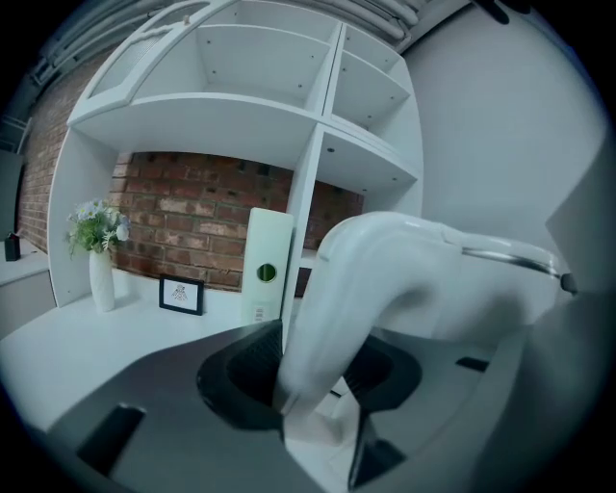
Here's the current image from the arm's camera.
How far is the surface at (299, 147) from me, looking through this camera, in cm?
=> The depth is 31.2 centimeters.
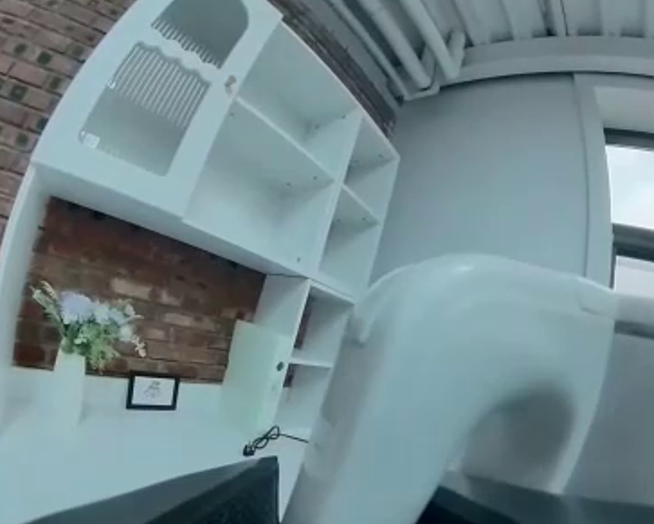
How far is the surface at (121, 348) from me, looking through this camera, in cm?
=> The depth is 67.9 centimeters.
